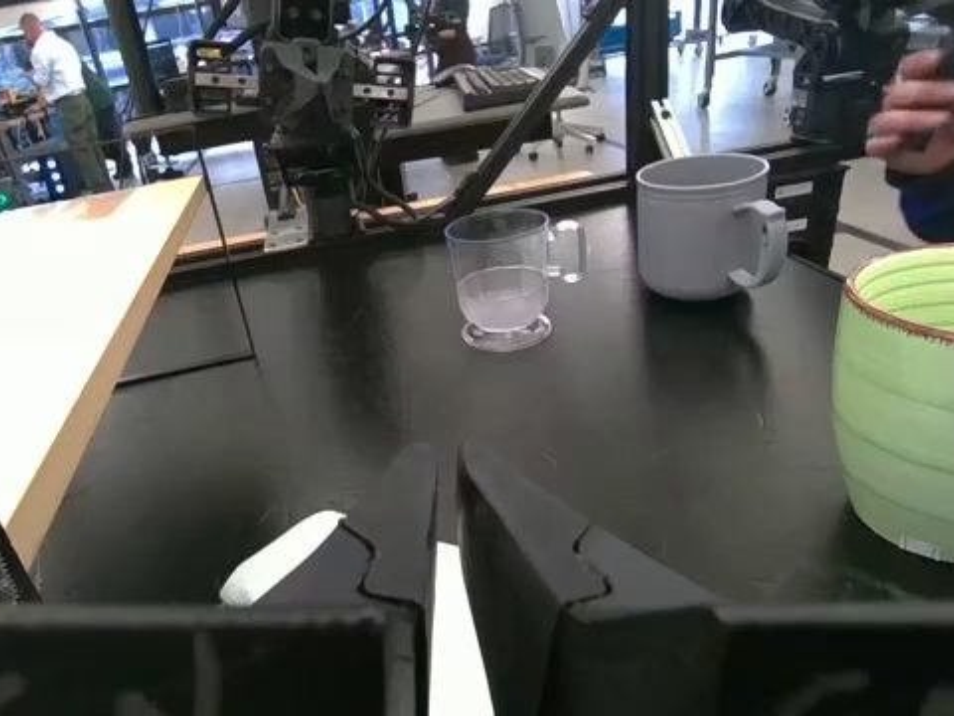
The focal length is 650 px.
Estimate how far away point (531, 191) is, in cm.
77.4
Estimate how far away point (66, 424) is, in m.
0.164
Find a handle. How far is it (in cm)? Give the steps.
Position in the image: (764, 209)
Endpoints: (757, 286), (763, 198)
Size in pixels = √((763 - 757)² + (286 - 198)²) = 88 px
Real size ≈ 5.8 cm
Distance = focal length × real size / size in pixels = 650 × 5.8 / 88 = 42.8 cm
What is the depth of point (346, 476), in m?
0.365
